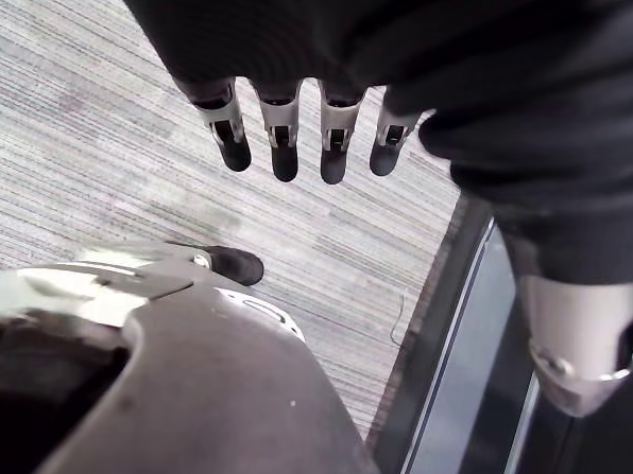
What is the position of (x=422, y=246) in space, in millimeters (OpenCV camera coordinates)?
(221, 20, 669)

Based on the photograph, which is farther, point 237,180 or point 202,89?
point 237,180

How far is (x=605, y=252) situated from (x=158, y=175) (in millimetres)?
590

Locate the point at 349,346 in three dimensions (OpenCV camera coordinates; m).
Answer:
(0.066, 0.214, 0.620)

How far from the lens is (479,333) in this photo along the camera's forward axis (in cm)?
54.1

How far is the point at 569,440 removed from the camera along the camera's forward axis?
1.899 feet

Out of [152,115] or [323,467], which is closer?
[323,467]

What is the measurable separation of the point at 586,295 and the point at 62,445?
0.391 ft

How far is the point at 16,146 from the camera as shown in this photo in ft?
1.634

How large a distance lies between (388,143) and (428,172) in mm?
580

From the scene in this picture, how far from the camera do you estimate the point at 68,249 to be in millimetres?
510

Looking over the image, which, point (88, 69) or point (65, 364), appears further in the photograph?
point (88, 69)

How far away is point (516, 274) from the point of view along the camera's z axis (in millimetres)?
83

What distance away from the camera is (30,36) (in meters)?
0.509

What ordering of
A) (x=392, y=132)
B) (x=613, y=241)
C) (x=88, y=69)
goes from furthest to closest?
(x=88, y=69)
(x=392, y=132)
(x=613, y=241)

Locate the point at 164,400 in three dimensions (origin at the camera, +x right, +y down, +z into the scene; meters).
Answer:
(-0.040, 0.043, 0.083)

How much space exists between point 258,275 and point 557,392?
0.515 meters

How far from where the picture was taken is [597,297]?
0.231 ft

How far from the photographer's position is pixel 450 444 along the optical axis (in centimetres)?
51.4

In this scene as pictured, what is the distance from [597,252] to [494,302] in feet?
1.842

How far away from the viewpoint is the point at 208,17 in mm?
69

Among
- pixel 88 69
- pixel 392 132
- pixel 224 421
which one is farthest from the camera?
pixel 88 69

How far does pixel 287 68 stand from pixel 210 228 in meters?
0.517
